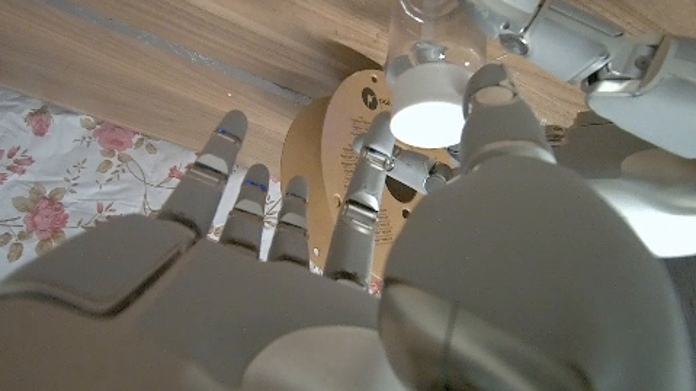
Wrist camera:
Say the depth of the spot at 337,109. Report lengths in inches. About 10.7in
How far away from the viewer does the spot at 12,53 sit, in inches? About 14.7in
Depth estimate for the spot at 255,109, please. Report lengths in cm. About 42.8cm
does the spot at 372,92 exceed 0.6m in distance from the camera No
